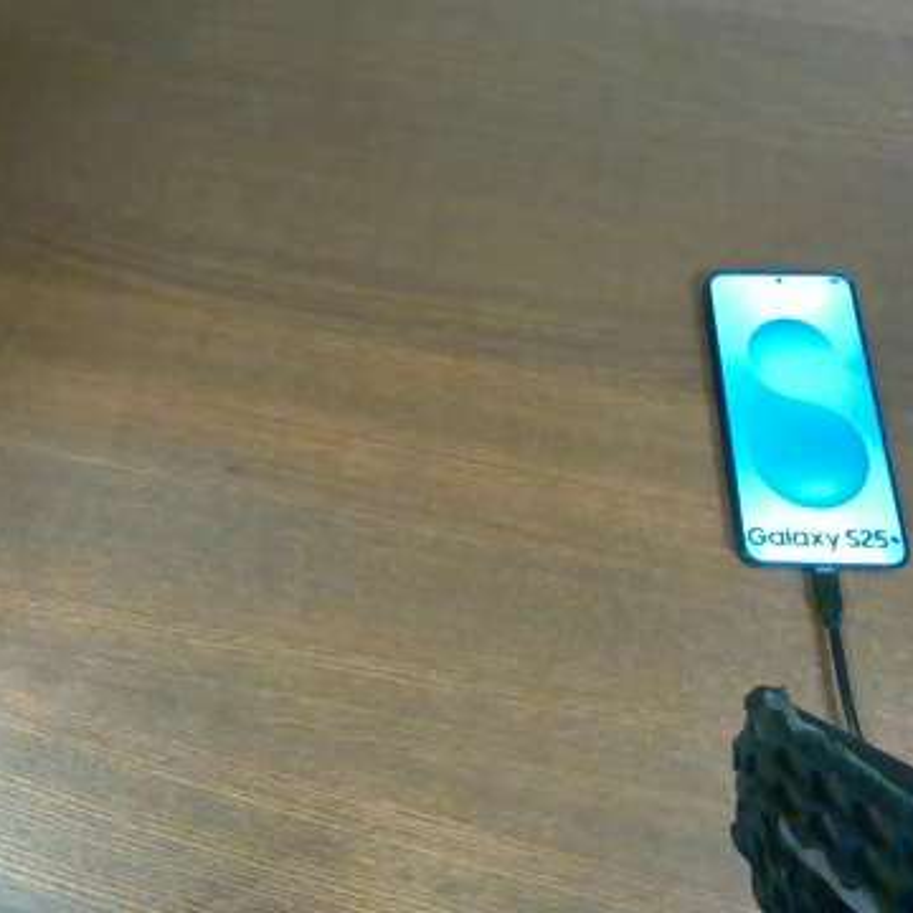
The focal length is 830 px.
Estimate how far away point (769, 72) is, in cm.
49.0
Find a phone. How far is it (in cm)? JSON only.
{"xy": [815, 498], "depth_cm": 38.6}
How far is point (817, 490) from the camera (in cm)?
38.7
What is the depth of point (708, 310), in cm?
43.1
